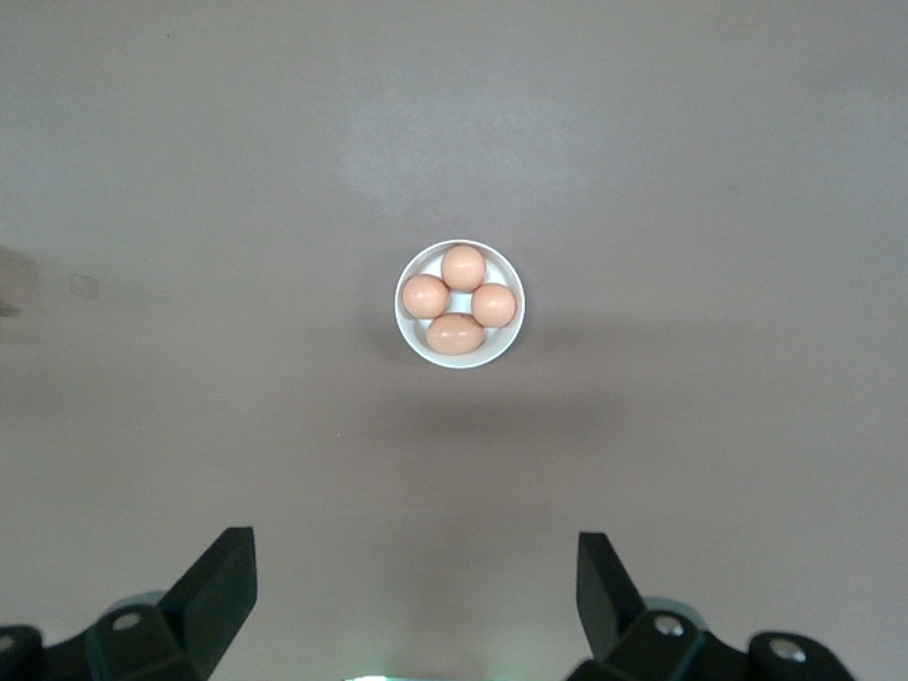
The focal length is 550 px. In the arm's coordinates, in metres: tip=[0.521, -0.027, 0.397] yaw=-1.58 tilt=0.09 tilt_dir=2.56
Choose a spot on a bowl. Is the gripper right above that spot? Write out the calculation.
Bowl: pixel (460, 355)
Spot straight below the gripper: (460, 334)
Offset right in the picture ≈ 0.000 m
Offset up in the picture ≈ -0.021 m
Picture right, in the arm's axes = (cos(yaw), sin(yaw)) = (cos(-1.58), sin(-1.58)) = (-0.009, -1.000)
Picture up, in the arm's axes = (-sin(yaw), cos(yaw)) = (1.000, -0.009)
Move = offset right × picture right + offset up × picture up = 0.000 × (-0.009, -1.000) + (-0.021) × (1.000, -0.009) = (-0.021, 0.000) m
Goal = tip + move = (0.521, -0.027) + (-0.021, 0.000) = (0.500, -0.027) m
Length of the move = √((-0.021)² + 0.000²) = 0.021 m
Lined up (within 0.02 m)? 0.021 ≥ 0.02, so no
